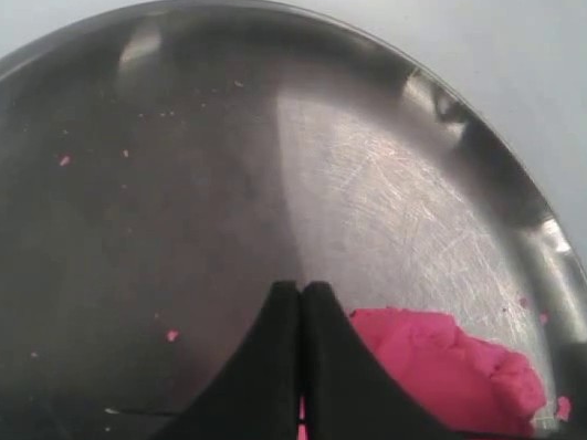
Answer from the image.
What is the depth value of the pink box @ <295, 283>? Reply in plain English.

I can't find the pink box in this picture.

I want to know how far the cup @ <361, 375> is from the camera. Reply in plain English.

I can't find the cup in this picture.

